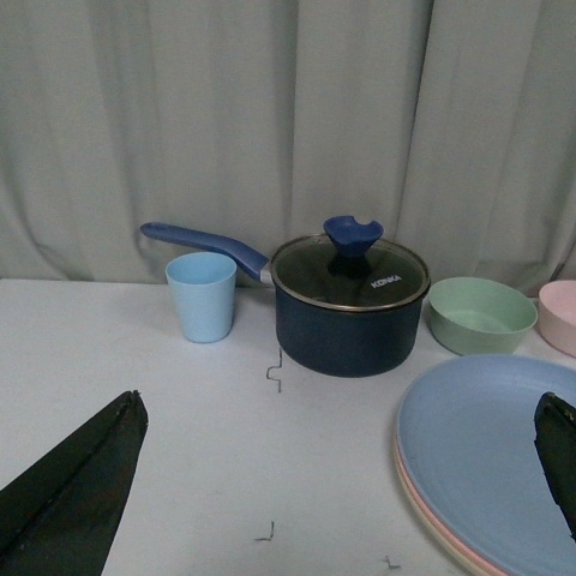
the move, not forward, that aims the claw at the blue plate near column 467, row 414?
You'd go 15.7 centimeters to the right and 24.5 centimeters down.

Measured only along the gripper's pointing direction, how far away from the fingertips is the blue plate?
24.7 centimeters along the approach axis.

